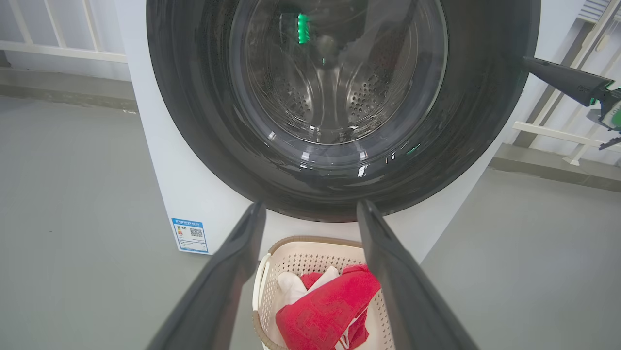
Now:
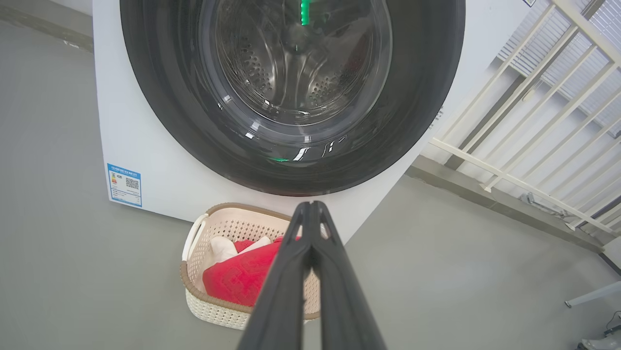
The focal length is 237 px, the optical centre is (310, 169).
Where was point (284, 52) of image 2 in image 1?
[316, 70]
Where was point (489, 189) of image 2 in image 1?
[576, 162]
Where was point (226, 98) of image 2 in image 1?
[271, 135]
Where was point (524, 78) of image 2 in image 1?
[592, 24]
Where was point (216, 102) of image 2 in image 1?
[261, 141]
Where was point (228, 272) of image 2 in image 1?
[300, 314]
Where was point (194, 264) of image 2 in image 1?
[265, 308]
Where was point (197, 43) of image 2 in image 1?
[230, 84]
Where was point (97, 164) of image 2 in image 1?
[162, 218]
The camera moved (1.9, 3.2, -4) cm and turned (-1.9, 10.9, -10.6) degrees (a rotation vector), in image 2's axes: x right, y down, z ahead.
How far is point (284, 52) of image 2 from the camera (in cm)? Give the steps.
In image 1: (316, 70)
Lens distortion: small
Corrected for the turn = (316, 70) rotated by (1.9, -10.9, 10.6) degrees = (290, 59)
Parallax in y = 59 - 52 = 7 px, too small to triangulate
Depth by eye: about 41.2 cm
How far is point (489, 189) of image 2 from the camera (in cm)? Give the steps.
In image 1: (576, 162)
Lens distortion: too large to triangulate
Depth by eye: about 147.3 cm
